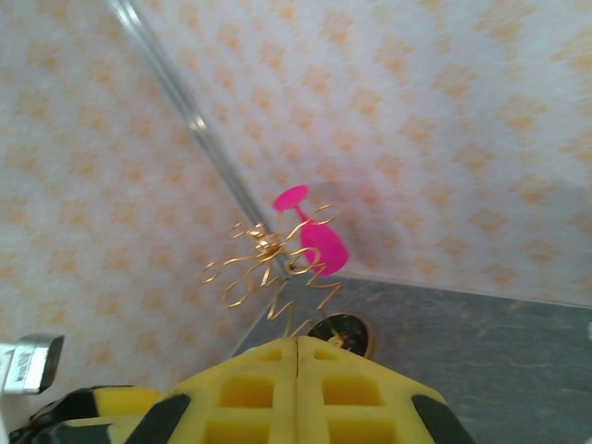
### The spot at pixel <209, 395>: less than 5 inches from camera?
yes

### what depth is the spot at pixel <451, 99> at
roughly 508 millimetres

